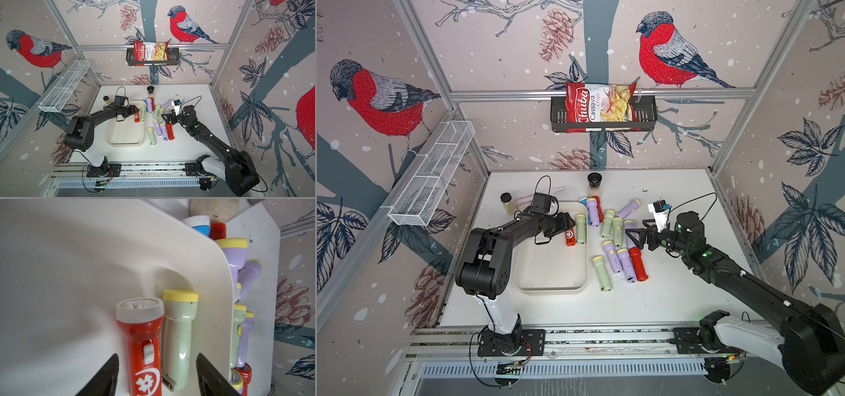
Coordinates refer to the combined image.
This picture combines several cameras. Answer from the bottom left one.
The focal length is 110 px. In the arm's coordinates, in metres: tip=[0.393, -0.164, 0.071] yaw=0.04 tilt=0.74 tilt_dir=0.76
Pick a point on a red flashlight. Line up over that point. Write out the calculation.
Red flashlight: at (141, 335)
Where the gripper would land: (150, 352)
Offset right in the picture: about -0.009 m
Offset up in the picture: about 0.017 m
Picture right, in the arm's axes = (cos(yaw), sin(yaw)) = (cos(0.04), sin(0.04)) = (0.999, 0.040)
Picture up, in the arm's axes = (-sin(yaw), cos(yaw)) = (-0.040, 0.999)
Move = offset right * picture right + offset up * picture up = -0.009 * (0.999, 0.040) + 0.017 * (-0.040, 0.999) = (-0.010, 0.017) m
New position = tip + move = (0.393, -0.164) + (-0.010, 0.017) = (0.383, -0.147) m
Distance to move = sqrt((-0.010)^2 + 0.017^2) = 0.01972 m
Lined up before the move (within 0.02 m)? 0.01972 < 0.02, so yes
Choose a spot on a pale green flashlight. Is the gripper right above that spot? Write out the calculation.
Pale green flashlight: at (179, 335)
Where the gripper would land: (150, 352)
Offset right in the picture: about 0.047 m
Offset up in the picture: about 0.003 m
Picture right, in the arm's axes = (cos(yaw), sin(yaw)) = (cos(0.04), sin(0.04)) = (0.999, 0.040)
Picture up, in the arm's axes = (-sin(yaw), cos(yaw)) = (-0.040, 0.999)
Move = offset right * picture right + offset up * picture up = 0.047 * (0.999, 0.040) + 0.003 * (-0.040, 0.999) = (0.047, 0.005) m
New position = tip + move = (0.393, -0.164) + (0.047, 0.005) = (0.440, -0.159) m
Distance to move = sqrt(0.047^2 + 0.005^2) = 0.047 m
Lined up (within 0.02 m)? 0.047 >= 0.02, so no
